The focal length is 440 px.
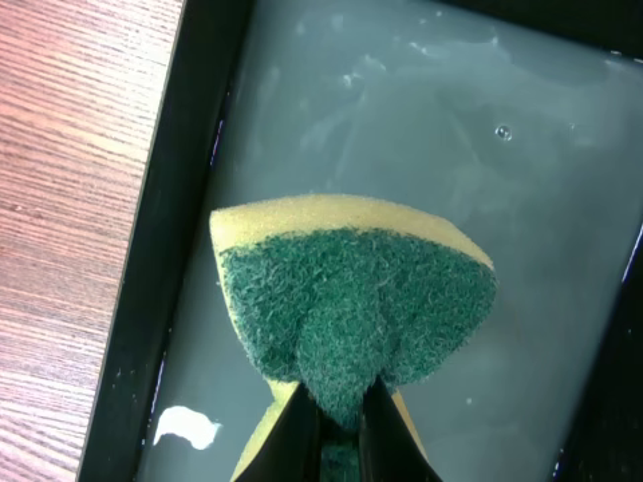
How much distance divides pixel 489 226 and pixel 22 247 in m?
0.194

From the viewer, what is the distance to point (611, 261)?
0.551 feet

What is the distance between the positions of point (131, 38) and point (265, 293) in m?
0.147

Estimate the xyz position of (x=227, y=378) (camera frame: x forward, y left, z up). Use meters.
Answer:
(0.185, 0.039, -0.058)

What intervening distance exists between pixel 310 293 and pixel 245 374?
117 mm

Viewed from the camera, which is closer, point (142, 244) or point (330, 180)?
point (142, 244)

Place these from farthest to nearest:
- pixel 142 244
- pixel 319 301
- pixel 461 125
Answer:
pixel 461 125
pixel 142 244
pixel 319 301

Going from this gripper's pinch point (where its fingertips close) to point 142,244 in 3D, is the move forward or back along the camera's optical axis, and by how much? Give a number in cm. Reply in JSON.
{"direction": "forward", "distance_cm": 4.9}

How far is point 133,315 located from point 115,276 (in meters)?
0.042

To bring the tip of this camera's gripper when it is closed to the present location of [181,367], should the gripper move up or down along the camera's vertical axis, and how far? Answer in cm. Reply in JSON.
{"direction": "down", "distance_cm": 1.9}

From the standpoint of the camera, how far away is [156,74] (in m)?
0.177

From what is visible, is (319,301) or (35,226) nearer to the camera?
(319,301)

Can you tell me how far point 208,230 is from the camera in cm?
17.7

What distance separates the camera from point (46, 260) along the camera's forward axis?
18.7 cm

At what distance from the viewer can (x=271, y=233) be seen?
0.081m

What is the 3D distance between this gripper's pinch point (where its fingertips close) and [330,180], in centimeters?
9.7

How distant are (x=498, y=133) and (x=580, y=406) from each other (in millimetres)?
117

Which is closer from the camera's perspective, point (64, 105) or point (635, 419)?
point (635, 419)

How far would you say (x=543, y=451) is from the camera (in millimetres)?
177

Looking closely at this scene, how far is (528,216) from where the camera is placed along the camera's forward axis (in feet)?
0.554

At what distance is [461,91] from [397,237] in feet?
0.364

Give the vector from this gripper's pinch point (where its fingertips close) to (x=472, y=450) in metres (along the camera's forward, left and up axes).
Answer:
(0.085, -0.060, -0.055)

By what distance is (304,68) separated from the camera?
169 mm

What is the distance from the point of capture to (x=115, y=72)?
178 millimetres

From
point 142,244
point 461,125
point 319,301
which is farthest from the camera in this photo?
point 461,125

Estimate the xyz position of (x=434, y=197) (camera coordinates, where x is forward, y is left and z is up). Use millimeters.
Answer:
(171, -45, 17)

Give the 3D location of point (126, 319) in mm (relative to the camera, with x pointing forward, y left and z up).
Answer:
(148, 65, -26)
